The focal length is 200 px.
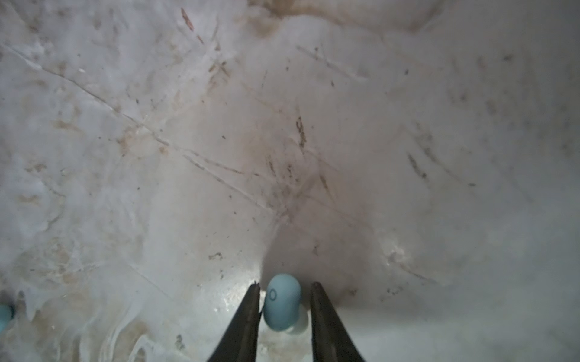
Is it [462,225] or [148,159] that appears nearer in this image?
[462,225]

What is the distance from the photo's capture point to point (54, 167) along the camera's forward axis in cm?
11.5

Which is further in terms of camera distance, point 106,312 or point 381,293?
point 106,312

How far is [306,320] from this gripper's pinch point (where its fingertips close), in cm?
1.8

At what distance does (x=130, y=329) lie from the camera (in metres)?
0.123

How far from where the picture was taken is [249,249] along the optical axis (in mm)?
100

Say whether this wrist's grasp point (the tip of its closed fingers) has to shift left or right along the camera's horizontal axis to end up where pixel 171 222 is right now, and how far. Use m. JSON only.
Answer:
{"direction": "left", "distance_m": 0.060}

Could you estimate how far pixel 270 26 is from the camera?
0.083m

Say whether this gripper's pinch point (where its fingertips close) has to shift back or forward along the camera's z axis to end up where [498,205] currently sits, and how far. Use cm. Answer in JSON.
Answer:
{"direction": "back", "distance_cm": 1.8}

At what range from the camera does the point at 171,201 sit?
0.341ft

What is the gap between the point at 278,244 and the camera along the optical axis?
96 millimetres

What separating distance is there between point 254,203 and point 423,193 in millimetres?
72

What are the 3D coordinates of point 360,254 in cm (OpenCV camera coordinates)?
(3.3, 3.1, 9.0)

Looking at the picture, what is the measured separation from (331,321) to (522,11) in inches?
4.62

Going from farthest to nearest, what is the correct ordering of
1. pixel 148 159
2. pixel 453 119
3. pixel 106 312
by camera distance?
pixel 106 312
pixel 148 159
pixel 453 119

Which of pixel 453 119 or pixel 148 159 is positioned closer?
pixel 453 119

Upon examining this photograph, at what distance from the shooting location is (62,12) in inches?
3.90

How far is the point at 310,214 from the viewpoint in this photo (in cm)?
9.1

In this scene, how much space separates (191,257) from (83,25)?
0.118 metres

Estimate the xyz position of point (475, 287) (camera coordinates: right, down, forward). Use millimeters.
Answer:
(78, 41, 83)

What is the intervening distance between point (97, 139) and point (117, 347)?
12.1cm

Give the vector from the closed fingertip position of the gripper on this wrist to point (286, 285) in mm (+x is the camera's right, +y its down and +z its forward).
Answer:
(0, -6, -3)

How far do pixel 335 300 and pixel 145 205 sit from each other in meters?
0.106

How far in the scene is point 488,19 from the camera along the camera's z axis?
0.229ft

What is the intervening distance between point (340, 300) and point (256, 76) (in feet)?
0.333

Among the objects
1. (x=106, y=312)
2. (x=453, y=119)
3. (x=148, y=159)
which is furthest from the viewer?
(x=106, y=312)

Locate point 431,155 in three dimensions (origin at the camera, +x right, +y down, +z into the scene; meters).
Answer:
(0.057, -0.009, 0.079)
